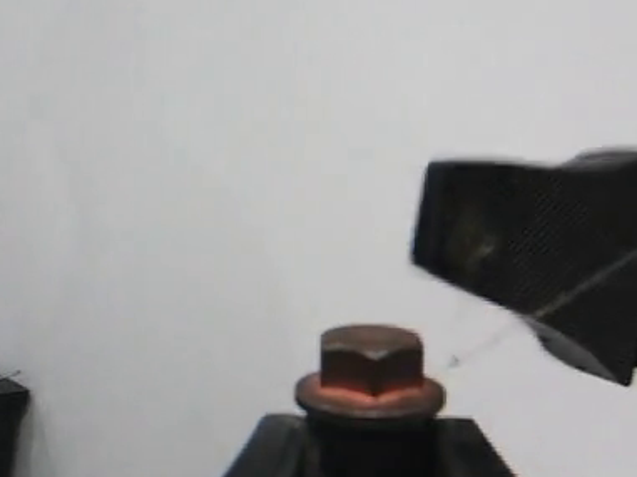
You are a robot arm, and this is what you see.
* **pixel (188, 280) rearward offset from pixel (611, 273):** 32.8 inches.
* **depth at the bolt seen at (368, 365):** 4.1 inches.
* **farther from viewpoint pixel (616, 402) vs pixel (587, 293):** Pixel (616, 402).
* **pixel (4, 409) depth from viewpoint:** 49.7 inches.
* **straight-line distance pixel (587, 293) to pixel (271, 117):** 29.1 inches.
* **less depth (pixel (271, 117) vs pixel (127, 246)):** Pixel (271, 117).
